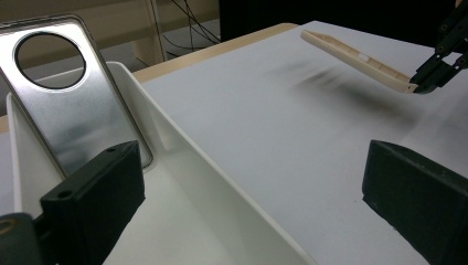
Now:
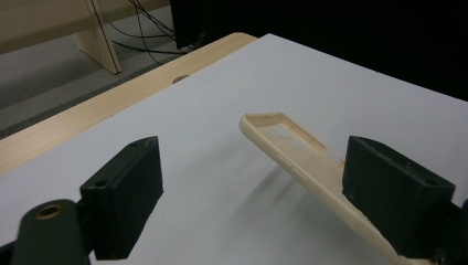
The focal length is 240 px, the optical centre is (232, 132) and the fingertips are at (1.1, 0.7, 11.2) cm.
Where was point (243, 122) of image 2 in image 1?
[304, 33]
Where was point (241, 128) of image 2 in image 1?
[303, 37]
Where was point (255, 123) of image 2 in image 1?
[315, 36]
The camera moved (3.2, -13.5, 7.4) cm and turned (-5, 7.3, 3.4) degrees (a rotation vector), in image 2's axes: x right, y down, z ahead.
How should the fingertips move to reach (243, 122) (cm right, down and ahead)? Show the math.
Match in image 1: (304, 33)
Lens distortion: small
Corrected for the turn = (304, 33) rotated by (5, -7.3, -3.4) degrees = (267, 7)
Parallax in y = 7 − 122 = -115 px
Pixels from centre = 7 − 132 = -125 px
Depth = (focal length × move down − pixels from centre × move ahead) ÷ parallax = (240 × (-13.5) − (-125) × 7.4) ÷ (-115) = (-3240 − (-925)) ÷ (-115) = -2315 ÷ (-115) = 20.1 cm
Right of the camera = (x − centre x) × depth ÷ focal length = (243 − 232) × 20.1 ÷ 240 = 0.9 cm
Down from the camera = (y − centre y) × depth ÷ focal length = (122 − 132) × 20.1 ÷ 240 = -0.8 cm
From the fingertips = (right, down, depth) − fingertips = (0.9, -0.8, 20.1) − (1.1, 0.7, 11.2) = (-0.2, -1.5, 8.9) cm
Would closing now pinch that exact spot? no
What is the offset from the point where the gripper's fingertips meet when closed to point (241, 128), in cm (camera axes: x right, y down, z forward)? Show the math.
Match in image 1: (303, 37)
Lens distortion: small
Corrected for the turn = (303, 37) rotated by (5, -7.3, -3.4) degrees = (267, 12)
Parallax in y = 12 − 128 = -116 px
Pixels from centre = 12 − 132 = -120 px
Depth = (focal length × move down − pixels from centre × move ahead) ÷ parallax = (240 × (-13.5) − (-120) × 7.4) ÷ (-116) = (-3240 − (-888)) ÷ (-116) = -2352 ÷ (-116) = 20.3 cm
Right of the camera = (x − centre x) × depth ÷ focal length = (241 − 232) × 20.3 ÷ 240 = 0.8 cm
Down from the camera = (y − centre y) × depth ÷ focal length = (128 − 132) × 20.3 ÷ 240 = -0.3 cm
From the fingertips = (right, down, depth) − fingertips = (0.8, -0.3, 20.3) − (1.1, 0.7, 11.2) = (-0.3, -1.0, 9.1) cm
Would closing now pinch that exact spot? no
